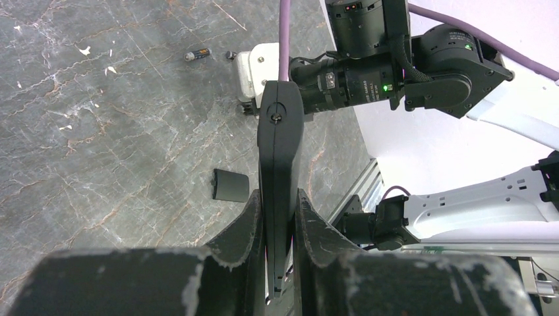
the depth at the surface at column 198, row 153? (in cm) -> 34.4
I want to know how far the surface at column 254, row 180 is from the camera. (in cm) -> 41.3
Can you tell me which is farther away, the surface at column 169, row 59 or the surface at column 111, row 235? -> surface at column 169, row 59
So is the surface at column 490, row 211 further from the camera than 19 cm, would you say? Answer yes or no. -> Yes.
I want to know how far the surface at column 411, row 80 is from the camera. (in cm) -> 27.1
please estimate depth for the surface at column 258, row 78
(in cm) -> 24.8
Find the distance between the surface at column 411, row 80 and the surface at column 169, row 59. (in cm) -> 26.7
